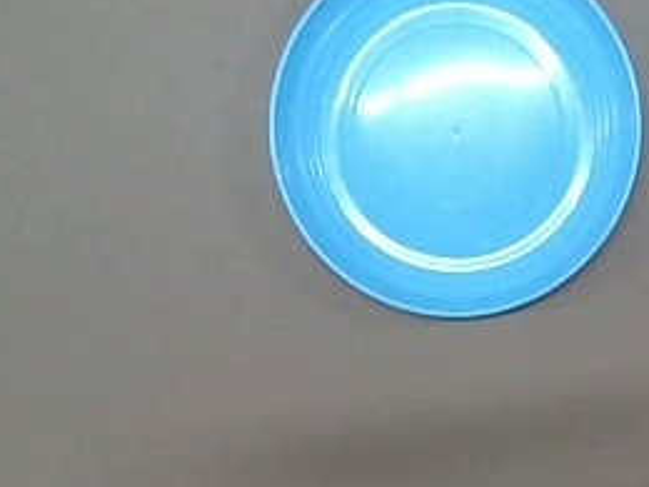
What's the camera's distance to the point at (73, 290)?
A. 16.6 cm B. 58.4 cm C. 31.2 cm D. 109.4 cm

B. 58.4 cm

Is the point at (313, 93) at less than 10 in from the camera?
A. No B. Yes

A. No

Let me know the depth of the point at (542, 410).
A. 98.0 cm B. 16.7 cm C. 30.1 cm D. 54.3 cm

D. 54.3 cm

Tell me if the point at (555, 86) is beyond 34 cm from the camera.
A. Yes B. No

A. Yes

